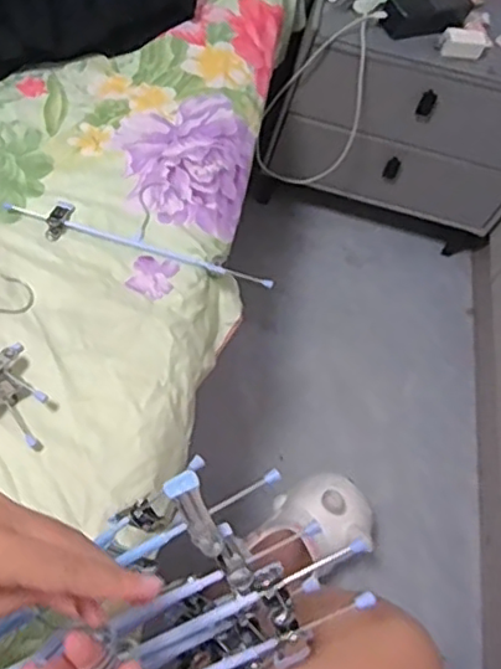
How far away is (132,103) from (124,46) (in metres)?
0.102

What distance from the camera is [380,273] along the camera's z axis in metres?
1.372

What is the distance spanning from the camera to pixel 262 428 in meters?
1.177

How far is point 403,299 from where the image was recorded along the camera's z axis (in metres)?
1.355

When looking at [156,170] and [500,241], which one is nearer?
[156,170]

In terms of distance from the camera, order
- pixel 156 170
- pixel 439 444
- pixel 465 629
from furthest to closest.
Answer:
pixel 439 444, pixel 465 629, pixel 156 170

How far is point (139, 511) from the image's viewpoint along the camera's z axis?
0.464 meters

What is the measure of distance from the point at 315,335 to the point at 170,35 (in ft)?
1.934

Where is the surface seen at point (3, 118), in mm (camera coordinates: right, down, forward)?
(-304, -266, 794)

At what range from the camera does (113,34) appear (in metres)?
0.863

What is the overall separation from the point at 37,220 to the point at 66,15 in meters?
0.299

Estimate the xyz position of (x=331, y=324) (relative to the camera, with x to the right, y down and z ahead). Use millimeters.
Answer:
(134, -23, 1300)

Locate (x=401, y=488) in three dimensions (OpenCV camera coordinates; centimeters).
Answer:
(21.7, 22.9, 115.8)

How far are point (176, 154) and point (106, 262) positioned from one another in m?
0.178

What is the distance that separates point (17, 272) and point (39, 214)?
0.245 feet

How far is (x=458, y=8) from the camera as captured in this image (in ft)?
3.572

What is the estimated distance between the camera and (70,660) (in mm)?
329

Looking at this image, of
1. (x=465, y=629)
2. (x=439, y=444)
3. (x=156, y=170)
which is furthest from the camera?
(x=439, y=444)

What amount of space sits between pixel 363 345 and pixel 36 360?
0.759 m

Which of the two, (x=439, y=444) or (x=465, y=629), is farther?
(x=439, y=444)

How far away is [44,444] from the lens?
0.600 meters

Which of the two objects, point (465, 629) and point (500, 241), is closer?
point (465, 629)

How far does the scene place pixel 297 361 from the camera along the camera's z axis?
1257 mm
